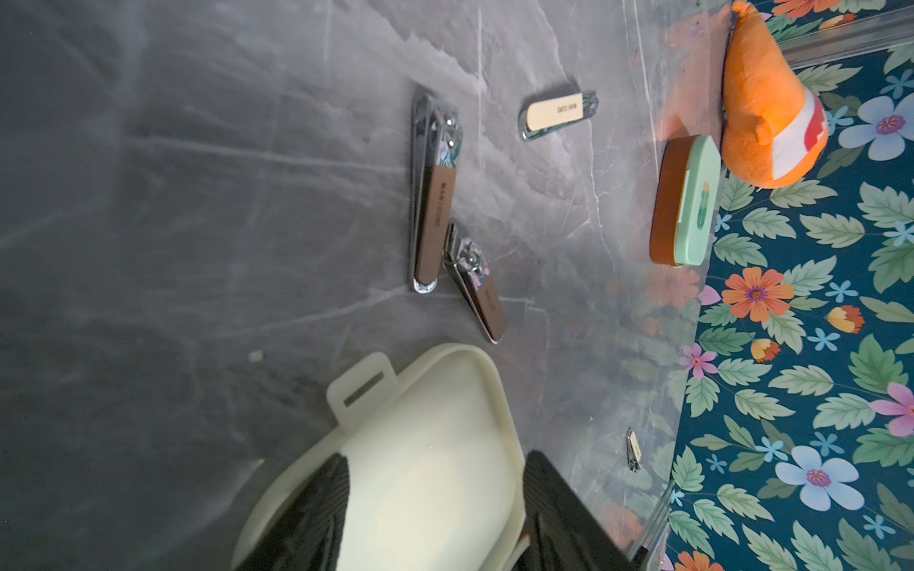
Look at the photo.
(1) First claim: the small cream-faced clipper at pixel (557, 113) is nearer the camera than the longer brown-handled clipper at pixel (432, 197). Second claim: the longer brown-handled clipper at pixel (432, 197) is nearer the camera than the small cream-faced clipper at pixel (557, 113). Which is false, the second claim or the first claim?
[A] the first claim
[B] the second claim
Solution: A
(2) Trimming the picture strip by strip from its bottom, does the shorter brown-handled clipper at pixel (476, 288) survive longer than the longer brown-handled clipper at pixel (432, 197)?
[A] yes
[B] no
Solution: B
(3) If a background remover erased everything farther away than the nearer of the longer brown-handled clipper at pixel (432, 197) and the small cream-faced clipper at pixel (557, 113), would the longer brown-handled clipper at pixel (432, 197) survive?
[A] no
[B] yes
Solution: B
